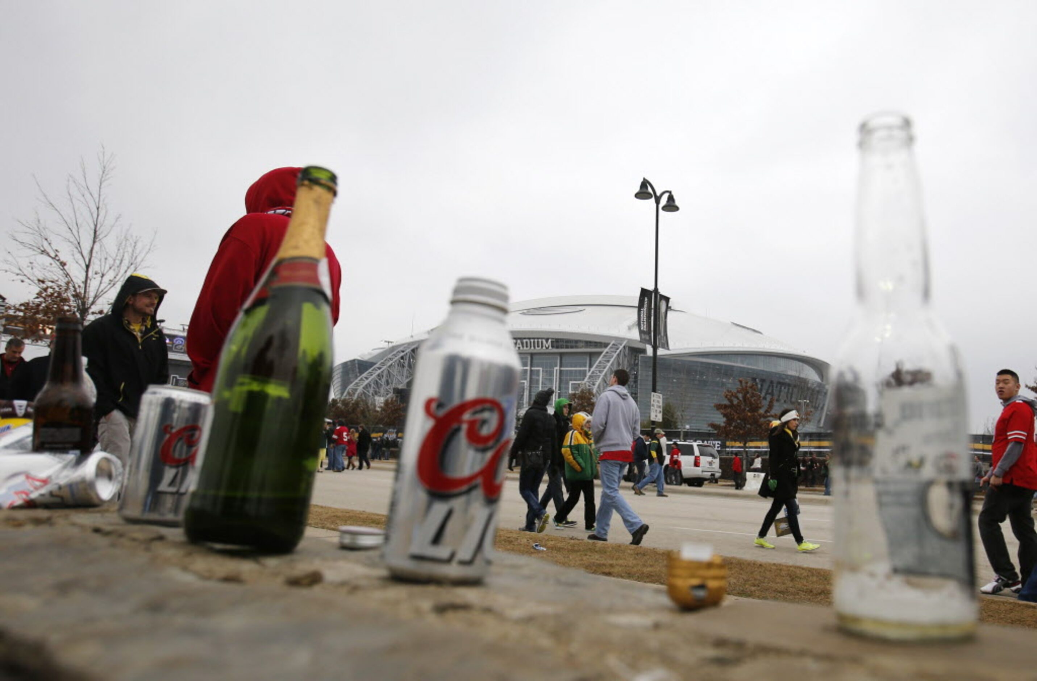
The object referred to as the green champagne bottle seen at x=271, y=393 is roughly 29.5 cm long.
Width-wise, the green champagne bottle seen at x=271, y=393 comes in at 8.5 cm.
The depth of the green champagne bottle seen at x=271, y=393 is 69.4 cm.
